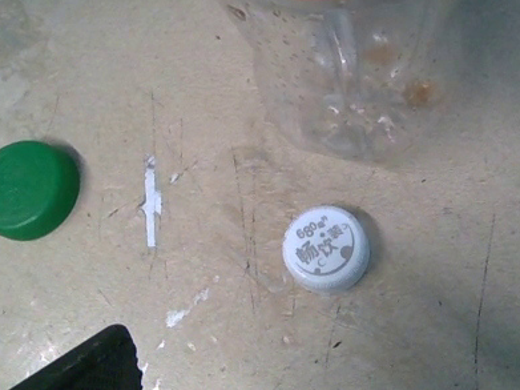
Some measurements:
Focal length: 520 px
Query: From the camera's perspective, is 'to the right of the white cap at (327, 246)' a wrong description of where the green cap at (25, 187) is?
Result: yes
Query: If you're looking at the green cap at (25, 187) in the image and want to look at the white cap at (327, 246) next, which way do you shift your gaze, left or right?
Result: right
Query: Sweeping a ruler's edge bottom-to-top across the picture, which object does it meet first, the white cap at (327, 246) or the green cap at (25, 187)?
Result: the white cap
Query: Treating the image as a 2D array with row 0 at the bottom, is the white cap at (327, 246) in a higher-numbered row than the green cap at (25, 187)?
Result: no
